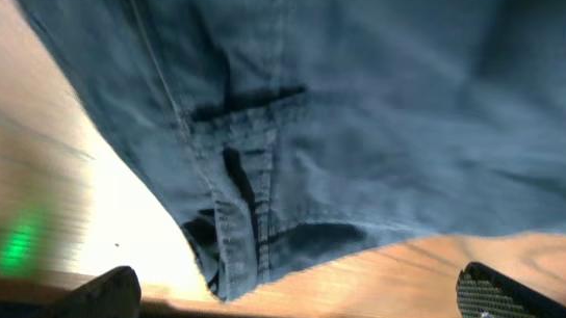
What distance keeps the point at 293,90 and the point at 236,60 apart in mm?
23

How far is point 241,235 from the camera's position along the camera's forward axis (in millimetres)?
164

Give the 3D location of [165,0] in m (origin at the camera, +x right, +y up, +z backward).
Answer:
(-0.033, 0.045, -0.098)

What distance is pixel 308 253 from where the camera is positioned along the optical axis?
0.194 metres

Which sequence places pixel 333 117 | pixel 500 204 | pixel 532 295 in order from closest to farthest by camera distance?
pixel 532 295, pixel 333 117, pixel 500 204

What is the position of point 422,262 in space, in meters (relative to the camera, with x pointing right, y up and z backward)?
(0.104, -0.077, -0.244)

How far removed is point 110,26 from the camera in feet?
0.327

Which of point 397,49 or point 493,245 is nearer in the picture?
point 397,49

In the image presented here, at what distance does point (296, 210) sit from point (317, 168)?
2.8 cm

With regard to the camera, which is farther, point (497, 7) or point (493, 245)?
point (493, 245)

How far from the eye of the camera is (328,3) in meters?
0.103

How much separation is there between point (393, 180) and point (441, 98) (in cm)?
4.9

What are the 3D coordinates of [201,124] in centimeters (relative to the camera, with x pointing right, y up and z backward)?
(-2.9, 1.3, -12.4)

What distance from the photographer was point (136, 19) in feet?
0.325

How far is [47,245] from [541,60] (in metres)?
0.235

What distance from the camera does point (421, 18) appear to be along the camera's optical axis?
0.109m

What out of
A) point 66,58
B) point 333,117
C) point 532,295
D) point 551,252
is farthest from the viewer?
point 551,252

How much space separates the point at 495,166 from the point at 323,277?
133 millimetres

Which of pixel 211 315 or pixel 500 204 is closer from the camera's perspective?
pixel 500 204

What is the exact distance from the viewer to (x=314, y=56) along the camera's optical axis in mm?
115

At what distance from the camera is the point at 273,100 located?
12.4cm

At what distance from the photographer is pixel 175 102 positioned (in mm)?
118

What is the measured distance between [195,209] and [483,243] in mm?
205
